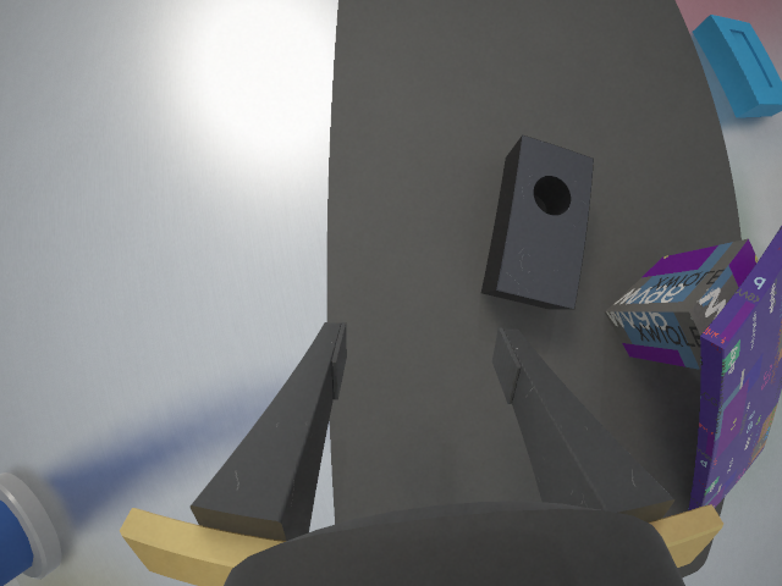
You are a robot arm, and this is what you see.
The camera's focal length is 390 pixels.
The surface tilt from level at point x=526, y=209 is 0°.
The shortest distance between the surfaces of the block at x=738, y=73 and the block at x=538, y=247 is 18.0 cm.
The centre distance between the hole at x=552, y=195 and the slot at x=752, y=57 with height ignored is 24.6 cm.
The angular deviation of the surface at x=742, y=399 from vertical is 63°.
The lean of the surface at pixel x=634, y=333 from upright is 0°.
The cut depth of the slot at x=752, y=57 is 0.3 cm.
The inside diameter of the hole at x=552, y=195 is 1.8 cm.
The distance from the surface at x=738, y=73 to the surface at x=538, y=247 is 23.7 cm.
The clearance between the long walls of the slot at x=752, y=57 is 2.3 cm.
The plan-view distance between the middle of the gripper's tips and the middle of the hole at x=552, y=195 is 8.5 cm.
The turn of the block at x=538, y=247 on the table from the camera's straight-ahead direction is 15°.
